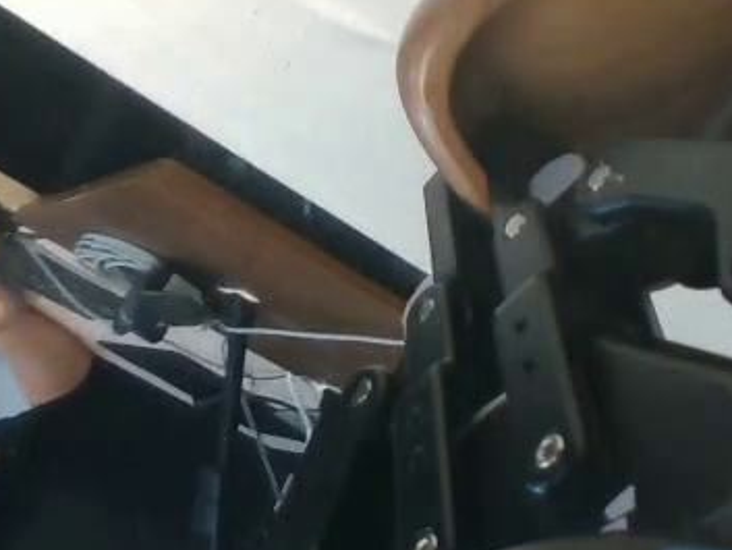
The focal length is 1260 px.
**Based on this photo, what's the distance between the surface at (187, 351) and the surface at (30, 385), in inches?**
15.0 in

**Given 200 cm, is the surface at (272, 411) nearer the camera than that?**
yep

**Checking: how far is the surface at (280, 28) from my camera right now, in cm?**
52.5 cm

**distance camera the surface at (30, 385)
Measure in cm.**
180.3 cm

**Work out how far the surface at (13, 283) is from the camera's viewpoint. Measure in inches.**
59.5 in

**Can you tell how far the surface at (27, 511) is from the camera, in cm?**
316.3 cm

